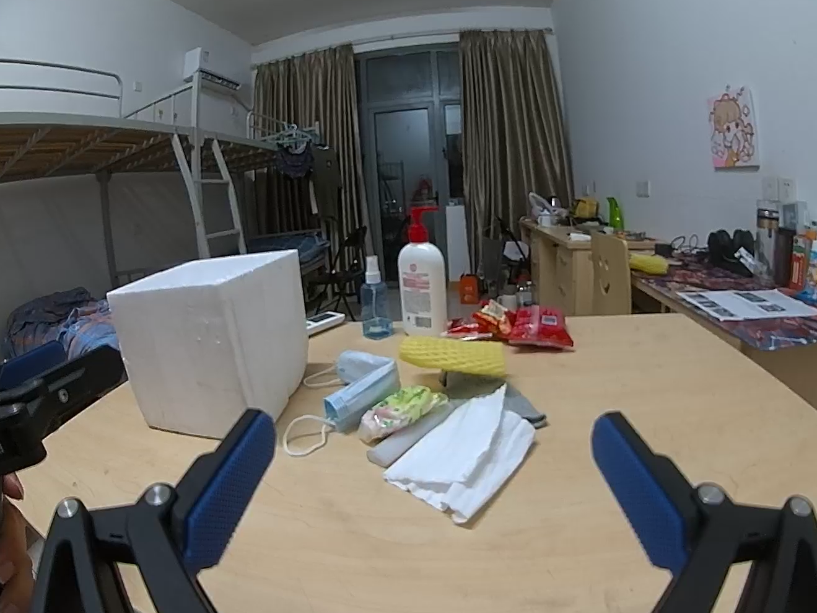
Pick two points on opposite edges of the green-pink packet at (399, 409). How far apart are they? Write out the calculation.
Actual size: about 8.4 cm
Endpoints: (357, 429), (438, 392)
Apparent size = sqrt((438 - 357)^2 + (429 - 392)^2) = 89 px
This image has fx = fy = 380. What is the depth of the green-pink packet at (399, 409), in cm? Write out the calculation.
Distance = focal length * actual size / apparent size = 380 * 8.4 / 89 = 35.9 cm
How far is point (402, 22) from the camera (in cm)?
320.9
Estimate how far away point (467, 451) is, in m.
0.278
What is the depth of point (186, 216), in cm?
272.1
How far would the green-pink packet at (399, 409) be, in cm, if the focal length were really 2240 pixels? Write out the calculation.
Distance = focal length * actual size / apparent size = 2240 * 8.4 / 89 = 211.4 cm
